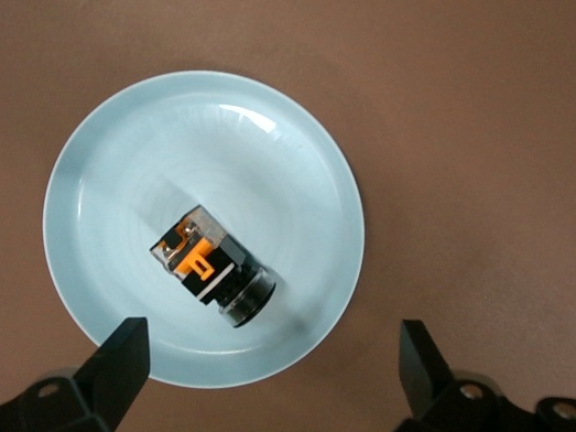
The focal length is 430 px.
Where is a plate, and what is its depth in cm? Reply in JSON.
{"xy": [183, 140], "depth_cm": 25.4}
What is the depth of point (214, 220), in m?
0.25
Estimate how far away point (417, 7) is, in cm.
24.7
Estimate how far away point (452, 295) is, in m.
0.27
